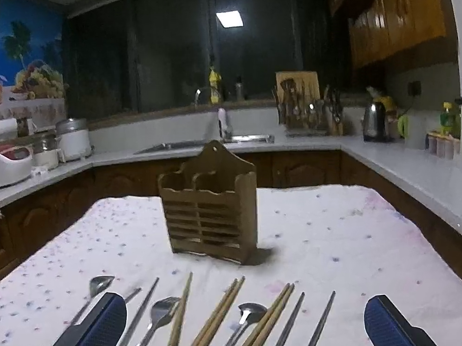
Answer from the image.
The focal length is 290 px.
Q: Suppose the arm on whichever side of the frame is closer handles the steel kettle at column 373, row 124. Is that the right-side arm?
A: yes
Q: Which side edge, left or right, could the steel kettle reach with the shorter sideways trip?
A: right
